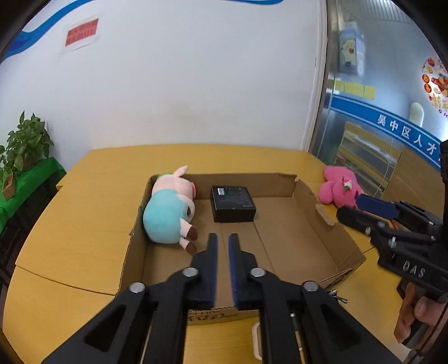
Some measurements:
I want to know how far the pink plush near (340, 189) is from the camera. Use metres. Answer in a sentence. The estimated depth of the pink plush near (340, 189) from the camera is 0.498 m.
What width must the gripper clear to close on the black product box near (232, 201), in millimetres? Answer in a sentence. From the image, the width of the black product box near (232, 201) is estimated at 105 mm.
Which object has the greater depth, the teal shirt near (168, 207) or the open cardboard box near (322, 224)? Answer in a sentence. Of the two, the teal shirt near (168, 207) and the open cardboard box near (322, 224), the farther is the open cardboard box.
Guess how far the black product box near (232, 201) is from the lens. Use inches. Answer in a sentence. The range from the camera to the black product box near (232, 201) is 16.3 in.
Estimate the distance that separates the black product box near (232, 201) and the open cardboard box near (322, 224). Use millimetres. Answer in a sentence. Between the black product box near (232, 201) and the open cardboard box near (322, 224), the distance is 248 mm.
